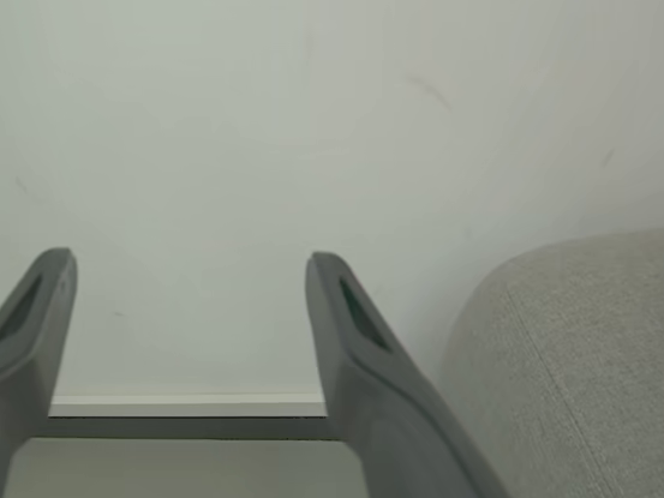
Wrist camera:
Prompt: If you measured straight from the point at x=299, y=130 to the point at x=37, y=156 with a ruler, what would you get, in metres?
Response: It comes to 0.282 m.

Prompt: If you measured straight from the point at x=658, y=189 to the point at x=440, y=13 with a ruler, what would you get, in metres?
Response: It comes to 0.271 m.

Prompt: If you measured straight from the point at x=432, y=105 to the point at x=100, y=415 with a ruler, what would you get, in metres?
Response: It comes to 0.556 m.

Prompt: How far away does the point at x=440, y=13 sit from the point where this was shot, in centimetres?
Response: Depth: 53.6 cm.

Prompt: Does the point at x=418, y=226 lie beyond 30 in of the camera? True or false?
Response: False

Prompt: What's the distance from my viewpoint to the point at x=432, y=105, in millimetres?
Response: 573 mm.

